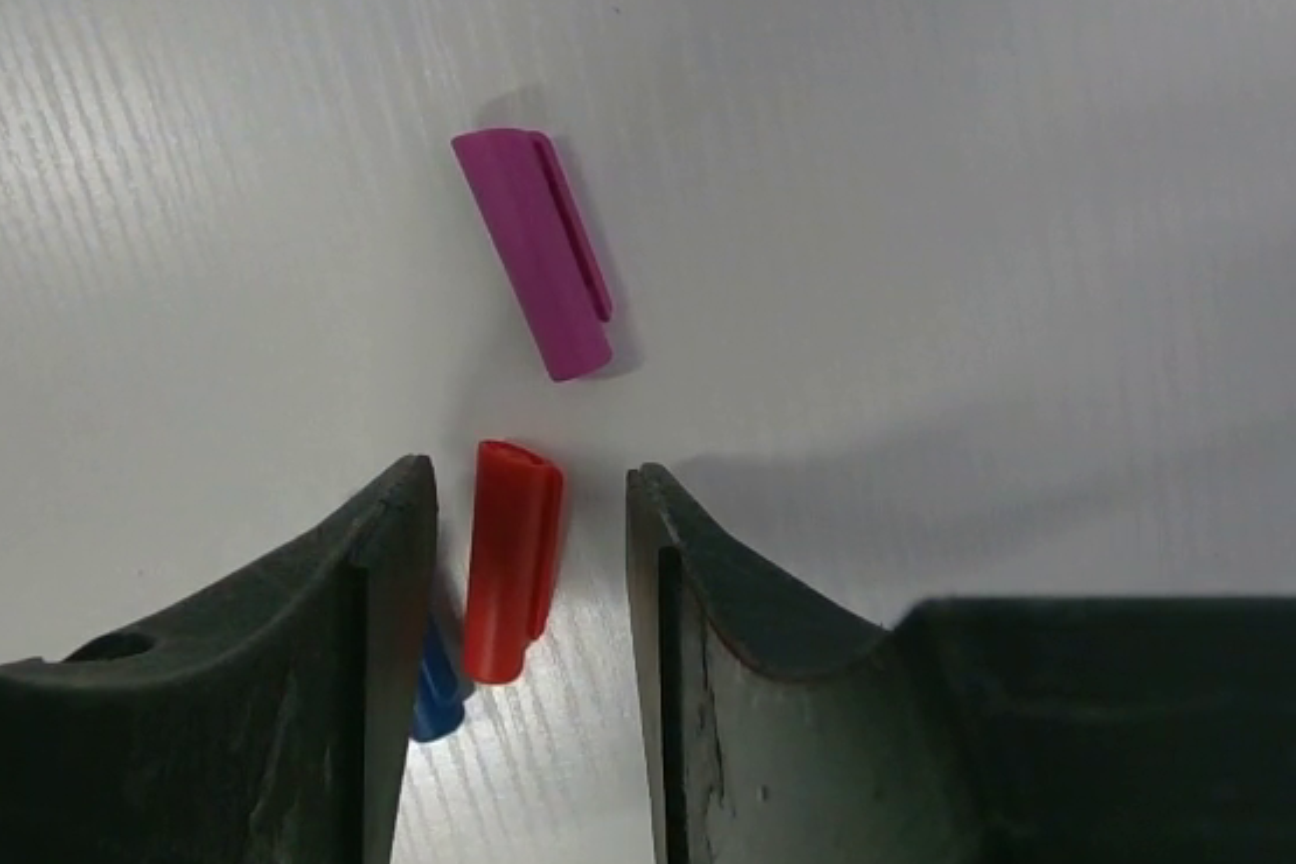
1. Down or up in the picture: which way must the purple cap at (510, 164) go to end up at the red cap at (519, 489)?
Down.
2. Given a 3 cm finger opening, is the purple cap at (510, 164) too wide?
No.
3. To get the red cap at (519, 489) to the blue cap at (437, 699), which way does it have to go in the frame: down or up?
Down.
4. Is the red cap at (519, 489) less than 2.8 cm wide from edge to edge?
Yes.
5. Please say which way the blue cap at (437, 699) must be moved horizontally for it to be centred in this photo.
Right.
